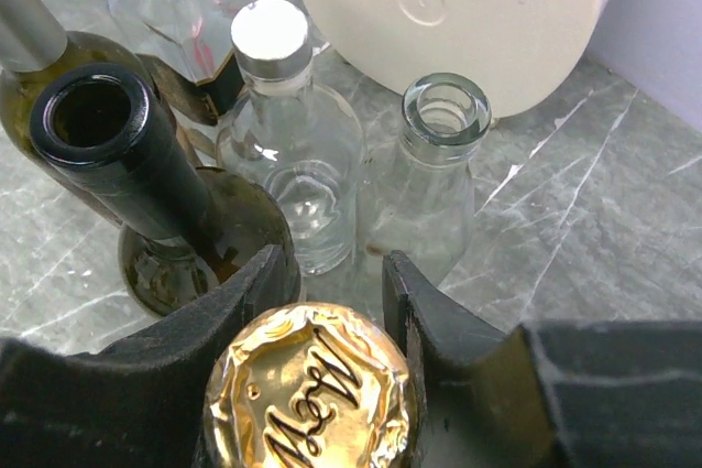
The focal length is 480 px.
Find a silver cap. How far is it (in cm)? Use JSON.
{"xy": [269, 24], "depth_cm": 19.8}
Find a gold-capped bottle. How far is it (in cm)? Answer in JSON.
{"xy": [311, 390], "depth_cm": 6.4}
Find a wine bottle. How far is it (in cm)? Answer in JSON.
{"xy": [200, 217], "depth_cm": 16.5}
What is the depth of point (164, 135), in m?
0.122
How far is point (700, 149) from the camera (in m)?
0.450
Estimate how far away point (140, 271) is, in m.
0.193
